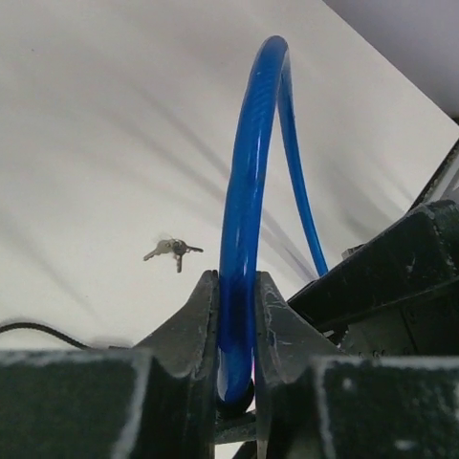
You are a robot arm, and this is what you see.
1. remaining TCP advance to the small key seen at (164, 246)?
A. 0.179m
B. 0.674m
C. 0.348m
A
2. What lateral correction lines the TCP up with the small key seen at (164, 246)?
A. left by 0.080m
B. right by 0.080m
A
